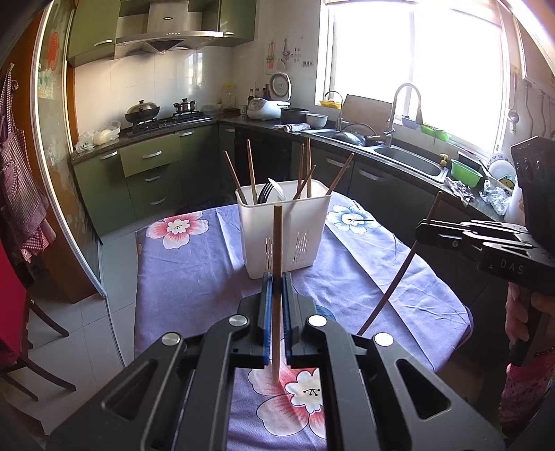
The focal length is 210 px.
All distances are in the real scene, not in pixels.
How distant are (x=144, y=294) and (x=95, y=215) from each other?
5.043ft

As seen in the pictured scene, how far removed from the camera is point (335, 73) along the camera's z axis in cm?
136.8

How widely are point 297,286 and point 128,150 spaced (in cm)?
148.4

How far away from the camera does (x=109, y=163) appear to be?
3.823 feet

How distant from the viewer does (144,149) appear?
49.16 inches

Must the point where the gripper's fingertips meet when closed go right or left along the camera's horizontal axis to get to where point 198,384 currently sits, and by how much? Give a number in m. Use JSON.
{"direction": "left", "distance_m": 0.023}

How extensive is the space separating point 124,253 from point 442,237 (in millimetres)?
1825

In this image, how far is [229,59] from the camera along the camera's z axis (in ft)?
6.01

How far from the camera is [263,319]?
0.08 m

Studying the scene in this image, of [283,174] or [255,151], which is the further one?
[255,151]

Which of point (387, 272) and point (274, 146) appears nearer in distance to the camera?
point (387, 272)

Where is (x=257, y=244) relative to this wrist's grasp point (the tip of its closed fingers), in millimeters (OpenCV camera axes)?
(-27, -9, 200)

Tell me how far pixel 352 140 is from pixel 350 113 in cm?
36.6

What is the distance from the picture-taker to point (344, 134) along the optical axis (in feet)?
3.66

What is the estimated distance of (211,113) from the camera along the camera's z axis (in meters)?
1.98

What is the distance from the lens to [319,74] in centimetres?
137.5

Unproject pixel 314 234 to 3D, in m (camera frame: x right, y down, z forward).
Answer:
(0.067, 0.013, 0.362)

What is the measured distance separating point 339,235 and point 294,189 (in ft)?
0.67

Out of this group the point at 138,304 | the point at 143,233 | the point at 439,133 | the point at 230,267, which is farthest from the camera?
the point at 439,133

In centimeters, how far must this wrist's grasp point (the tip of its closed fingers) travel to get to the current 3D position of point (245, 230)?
19.0

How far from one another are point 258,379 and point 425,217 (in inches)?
32.37

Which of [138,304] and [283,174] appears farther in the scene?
[283,174]

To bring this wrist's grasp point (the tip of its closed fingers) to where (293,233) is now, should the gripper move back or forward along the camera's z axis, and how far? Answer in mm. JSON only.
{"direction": "forward", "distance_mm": 210}

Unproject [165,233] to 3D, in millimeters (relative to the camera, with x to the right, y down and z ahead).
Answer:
(-270, 15, 477)

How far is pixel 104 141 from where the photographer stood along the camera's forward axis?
119.6cm

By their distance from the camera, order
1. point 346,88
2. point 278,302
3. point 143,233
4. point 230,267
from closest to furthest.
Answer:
1. point 278,302
2. point 230,267
3. point 143,233
4. point 346,88

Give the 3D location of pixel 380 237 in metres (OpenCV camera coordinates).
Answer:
(0.268, 0.025, 0.499)
